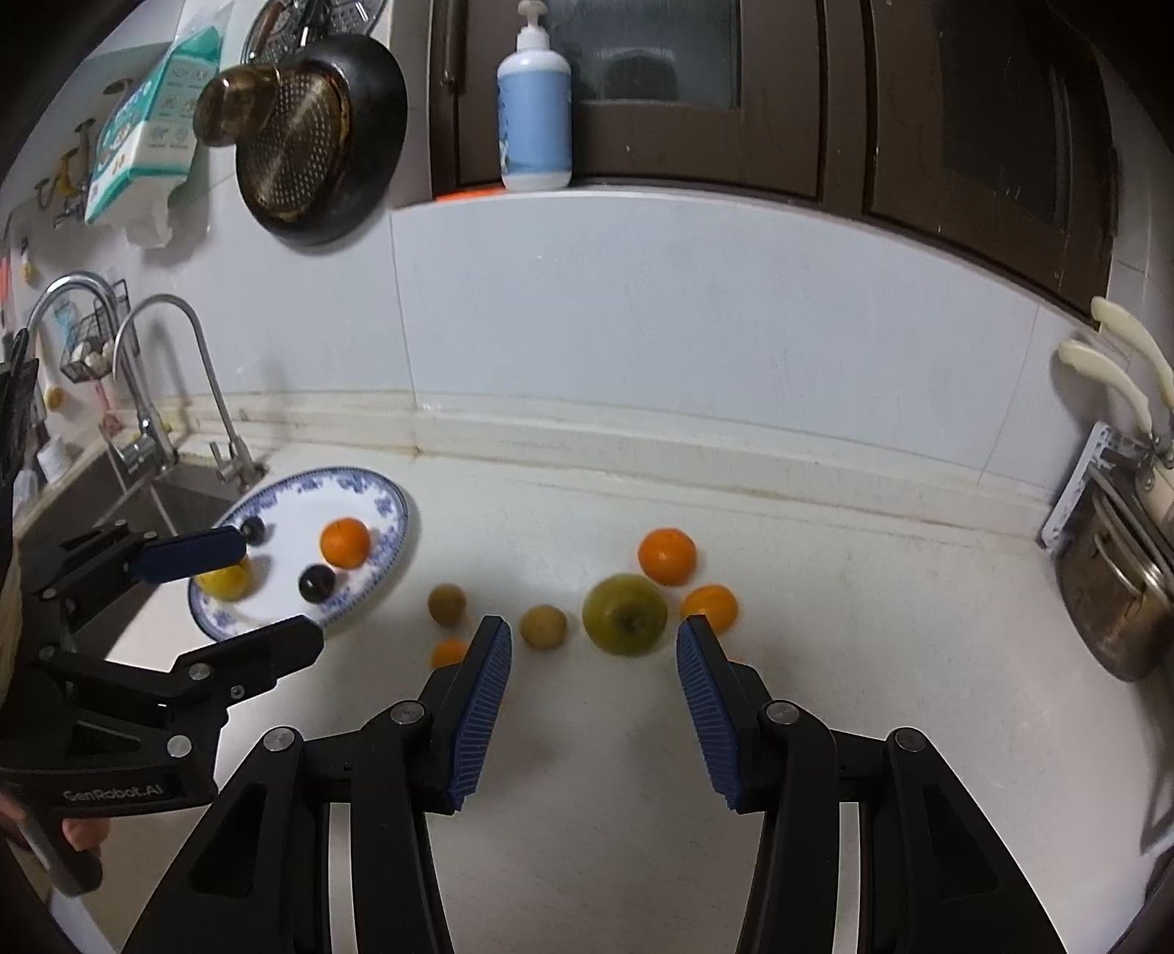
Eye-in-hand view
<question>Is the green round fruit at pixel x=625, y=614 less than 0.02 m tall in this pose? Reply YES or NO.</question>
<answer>NO</answer>
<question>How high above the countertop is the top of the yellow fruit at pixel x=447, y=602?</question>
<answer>0.023 m</answer>
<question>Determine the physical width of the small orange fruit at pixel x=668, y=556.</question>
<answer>0.039 m</answer>
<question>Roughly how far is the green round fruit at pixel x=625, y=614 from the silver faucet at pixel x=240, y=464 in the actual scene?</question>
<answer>0.468 m</answer>
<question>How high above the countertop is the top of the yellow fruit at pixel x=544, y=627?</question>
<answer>0.023 m</answer>
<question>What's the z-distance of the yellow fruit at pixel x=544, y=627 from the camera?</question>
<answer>0.257 m</answer>
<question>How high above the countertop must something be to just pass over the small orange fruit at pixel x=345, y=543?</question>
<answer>0.035 m</answer>
